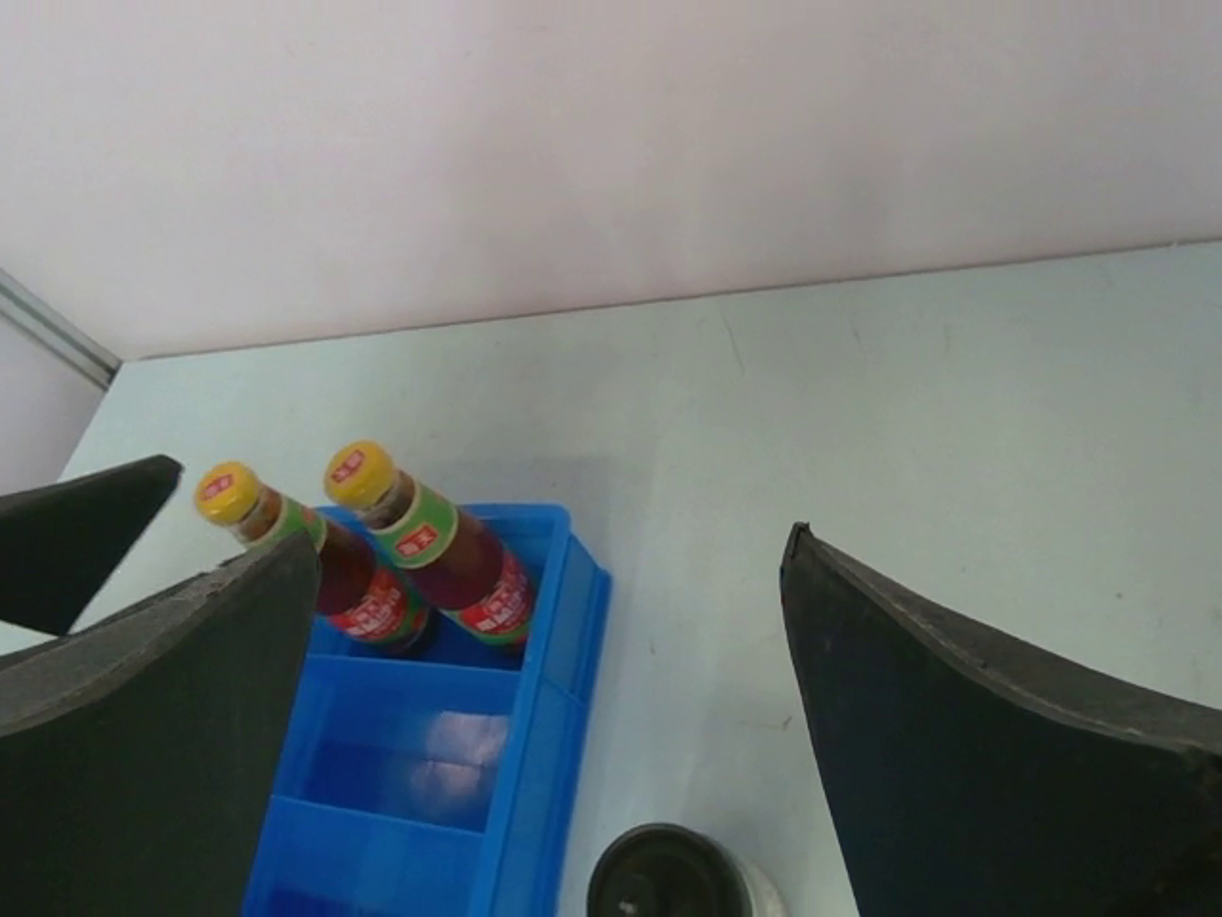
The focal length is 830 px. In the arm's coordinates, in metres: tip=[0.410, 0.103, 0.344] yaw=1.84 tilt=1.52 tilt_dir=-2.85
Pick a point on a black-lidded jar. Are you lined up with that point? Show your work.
Black-lidded jar: at (669, 874)
Where the gripper would land if lowered straight down: (817, 860)
Offset right in the image ≈ -0.043 m
Offset up in the image ≈ -0.018 m
Image right, in the arm's axes = (cos(yaw), sin(yaw)) = (cos(1.84), sin(1.84)) = (-0.266, 0.964)
Image up, in the arm's axes = (-sin(yaw), cos(yaw)) = (-0.964, -0.266)
Move = offset right × image right + offset up × image up = -0.043 × (-0.266, 0.964) + (-0.018) × (-0.964, -0.266) = (0.029, -0.037) m
Goal = tip + move = (0.410, 0.103) + (0.029, -0.037) = (0.439, 0.066) m
Length of the move = √(0.029² + (-0.037)²) = 0.047 m
Lined up (within 0.02 m)? 0.047 ≥ 0.02, so no
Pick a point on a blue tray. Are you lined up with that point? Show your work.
Blue tray: at (415, 826)
Where the gripper would land if lowered straight down: (817, 860)
Offset right in the image ≈ -0.190 m
Offset up in the image ≈ 0.021 m
Image right, in the arm's axes = (cos(yaw), sin(yaw)) = (cos(1.84), sin(1.84)) = (-0.266, 0.964)
Image up, in the arm's axes = (-sin(yaw), cos(yaw)) = (-0.964, -0.266)
Move = offset right × image right + offset up × image up = -0.190 × (-0.266, 0.964) + 0.021 × (-0.964, -0.266) = (0.030, -0.189) m
Goal = tip + move = (0.410, 0.103) + (0.030, -0.189) = (0.440, -0.086) m
Length of the move = √(0.030² + (-0.189)²) = 0.191 m
Lined up (within 0.02 m)? 0.191 ≥ 0.02, so no
